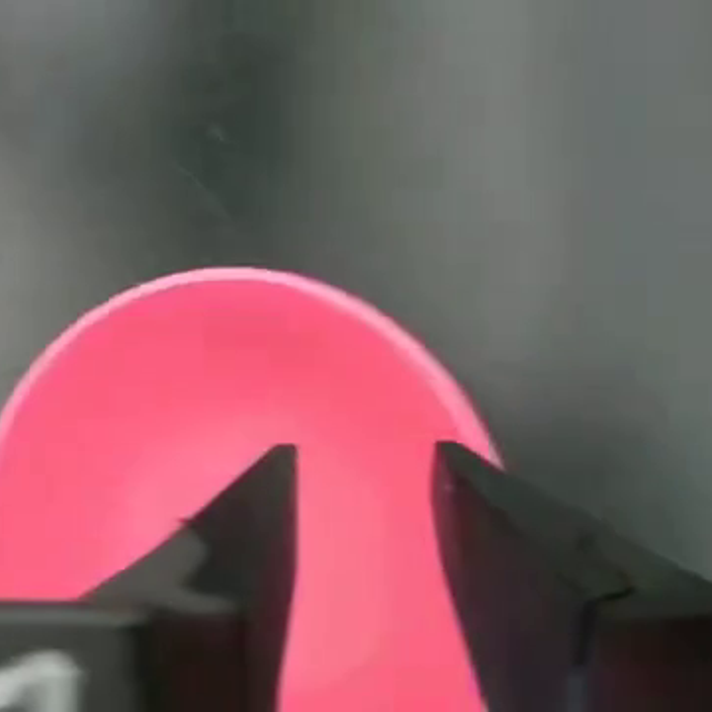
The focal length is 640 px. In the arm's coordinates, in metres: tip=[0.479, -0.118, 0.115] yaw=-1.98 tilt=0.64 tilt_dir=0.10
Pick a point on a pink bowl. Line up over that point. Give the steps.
Pink bowl: at (240, 414)
Spot straight below the gripper: (448, 471)
Error right in the image ~ -0.060 m
Error up in the image ~ 0.019 m
Image right, in the arm's axes = (cos(yaw), sin(yaw)) = (cos(-1.98), sin(-1.98)) = (-0.398, -0.917)
Image up, in the arm's axes = (-sin(yaw), cos(yaw)) = (0.917, -0.398)
Move = error right * image right + error up * image up = -0.060 * (-0.398, -0.917) + 0.019 * (0.917, -0.398) = (0.041, 0.047) m
Goal = tip + move = (0.479, -0.118) + (0.041, 0.047) = (0.520, -0.071) m
Length of the move = sqrt(0.041**2 + 0.047**2) = 0.062 m
Lined up before the move (within 0.02 m)? 0.062 >= 0.02, so no
